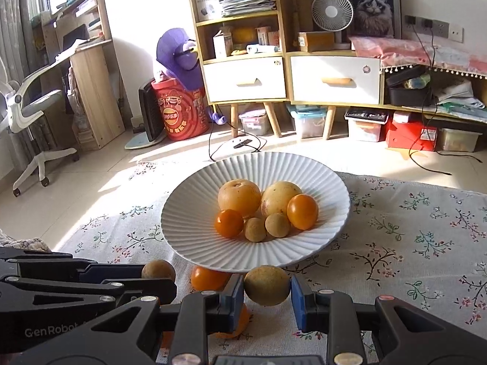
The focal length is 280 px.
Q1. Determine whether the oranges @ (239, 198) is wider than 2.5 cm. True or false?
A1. True

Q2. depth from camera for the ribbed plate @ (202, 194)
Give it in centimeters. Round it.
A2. Its depth is about 34 cm.

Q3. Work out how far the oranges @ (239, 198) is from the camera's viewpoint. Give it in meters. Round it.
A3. It's roughly 0.30 m from the lens.

